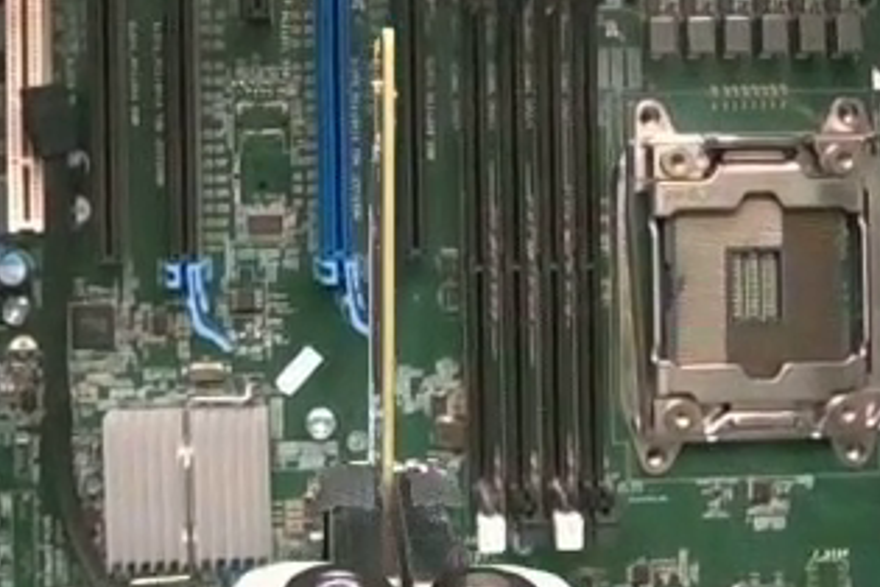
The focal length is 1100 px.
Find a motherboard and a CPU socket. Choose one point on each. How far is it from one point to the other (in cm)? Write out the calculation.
Motherboard: pixel (713, 292), depth ~ 30.0 cm
CPU socket: pixel (755, 236), depth ~ 30.1 cm
Offset in the image plane ~ 1.9 cm
Depth offset = 30.1 - 30.0 = 0.1 cm
Distance = sqrt(offset in the image plane**2 + depth offset**2) = sqrt(1.9**2 + 0.1**2) = 1.9 cm
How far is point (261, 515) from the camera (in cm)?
29.3
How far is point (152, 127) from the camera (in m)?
0.300
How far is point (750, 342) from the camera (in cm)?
30.0
